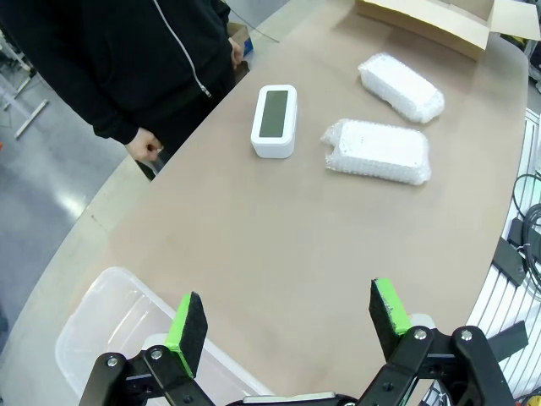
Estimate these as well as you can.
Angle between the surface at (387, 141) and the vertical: 89 degrees
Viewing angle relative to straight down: 25 degrees
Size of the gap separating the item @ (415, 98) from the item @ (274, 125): 0.133 metres
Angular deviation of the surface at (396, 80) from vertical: 89 degrees
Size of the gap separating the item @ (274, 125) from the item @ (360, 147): 0.047 metres
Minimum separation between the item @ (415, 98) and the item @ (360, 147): 0.046 metres
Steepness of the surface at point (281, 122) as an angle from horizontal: 1 degree
